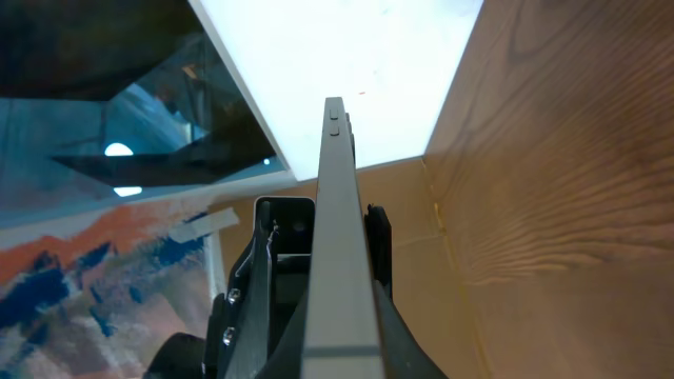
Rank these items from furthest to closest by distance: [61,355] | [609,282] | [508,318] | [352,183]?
[61,355] > [508,318] > [609,282] > [352,183]

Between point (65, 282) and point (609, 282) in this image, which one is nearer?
point (609, 282)

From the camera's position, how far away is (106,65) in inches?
19.87

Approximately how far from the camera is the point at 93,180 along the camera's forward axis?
2.709 ft

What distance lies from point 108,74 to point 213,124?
0.713 ft

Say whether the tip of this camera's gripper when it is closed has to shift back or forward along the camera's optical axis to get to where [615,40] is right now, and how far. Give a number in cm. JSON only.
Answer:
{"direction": "forward", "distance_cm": 17.3}

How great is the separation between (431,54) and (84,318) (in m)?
1.00

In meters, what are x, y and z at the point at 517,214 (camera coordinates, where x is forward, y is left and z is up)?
(0.484, -0.261, -0.038)

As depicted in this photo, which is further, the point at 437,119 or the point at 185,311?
the point at 185,311

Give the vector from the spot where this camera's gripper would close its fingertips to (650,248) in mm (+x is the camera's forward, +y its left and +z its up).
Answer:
(183, -260, -15)

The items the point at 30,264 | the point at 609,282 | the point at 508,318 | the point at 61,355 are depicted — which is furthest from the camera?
the point at 30,264

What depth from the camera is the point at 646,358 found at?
1.011 feet

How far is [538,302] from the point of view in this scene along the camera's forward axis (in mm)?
475

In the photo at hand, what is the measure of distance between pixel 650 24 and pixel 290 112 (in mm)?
498

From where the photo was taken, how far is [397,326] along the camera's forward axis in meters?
0.07

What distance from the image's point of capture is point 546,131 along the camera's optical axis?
0.38 metres

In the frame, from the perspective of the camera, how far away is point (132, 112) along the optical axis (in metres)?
0.63

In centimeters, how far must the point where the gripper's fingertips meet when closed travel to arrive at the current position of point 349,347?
3.5

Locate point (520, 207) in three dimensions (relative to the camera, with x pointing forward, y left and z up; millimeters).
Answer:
(471, -259, -28)

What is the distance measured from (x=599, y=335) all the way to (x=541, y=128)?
231 mm

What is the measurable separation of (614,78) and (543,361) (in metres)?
0.41

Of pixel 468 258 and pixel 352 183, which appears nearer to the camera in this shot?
pixel 352 183

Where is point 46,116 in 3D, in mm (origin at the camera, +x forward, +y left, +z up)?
(585, 497, 124)

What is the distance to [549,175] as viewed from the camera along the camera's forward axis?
15.37 inches

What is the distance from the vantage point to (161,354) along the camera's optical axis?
23.0 cm

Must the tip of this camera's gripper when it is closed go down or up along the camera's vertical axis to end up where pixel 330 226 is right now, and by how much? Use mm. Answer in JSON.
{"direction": "up", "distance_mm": 25}

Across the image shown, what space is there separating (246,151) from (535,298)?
660mm
